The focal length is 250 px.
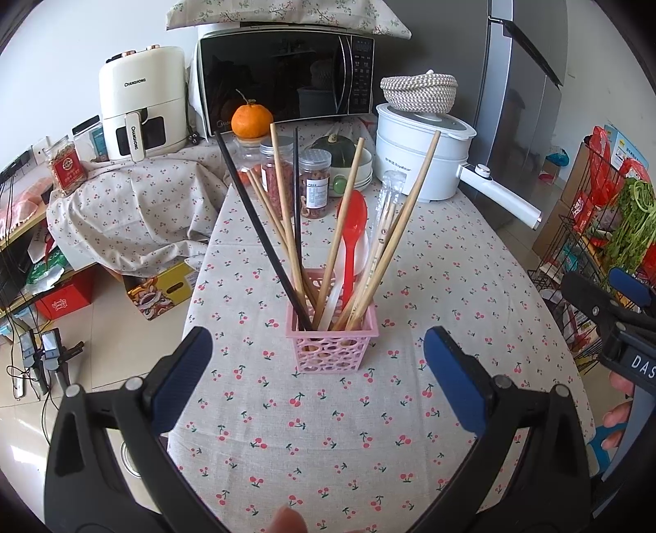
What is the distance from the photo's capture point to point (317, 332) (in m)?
0.199

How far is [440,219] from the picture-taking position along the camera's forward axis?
48.5 centimetres

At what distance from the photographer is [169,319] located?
2.134 ft

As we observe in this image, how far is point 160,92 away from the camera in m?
0.404

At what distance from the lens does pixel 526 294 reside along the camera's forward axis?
1.094 ft

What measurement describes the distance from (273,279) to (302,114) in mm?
446

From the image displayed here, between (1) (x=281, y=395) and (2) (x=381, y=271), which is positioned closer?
(2) (x=381, y=271)

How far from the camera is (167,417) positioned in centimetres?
6.1

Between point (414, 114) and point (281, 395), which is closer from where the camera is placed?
point (281, 395)

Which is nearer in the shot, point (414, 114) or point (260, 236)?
point (260, 236)

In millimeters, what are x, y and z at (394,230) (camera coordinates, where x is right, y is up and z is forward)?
(65, 23, 202)

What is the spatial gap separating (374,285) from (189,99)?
2.143 feet

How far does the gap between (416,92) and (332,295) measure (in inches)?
17.66

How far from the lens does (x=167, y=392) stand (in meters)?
0.066

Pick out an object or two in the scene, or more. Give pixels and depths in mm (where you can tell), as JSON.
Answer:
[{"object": "microwave", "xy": [287, 78], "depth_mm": 481}, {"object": "cherry-print tablecloth", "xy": [328, 430], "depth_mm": 218}, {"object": "air fryer", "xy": [141, 106], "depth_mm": 392}, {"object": "bowl", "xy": [365, 167]}, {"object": "white electric pot", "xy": [422, 151]}, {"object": "pink perforated basket", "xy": [331, 348], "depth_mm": 223}]

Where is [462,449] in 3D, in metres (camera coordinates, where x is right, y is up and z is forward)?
(0.161, -0.212, 0.183)

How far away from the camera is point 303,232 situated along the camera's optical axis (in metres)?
0.444

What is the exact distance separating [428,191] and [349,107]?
0.326m
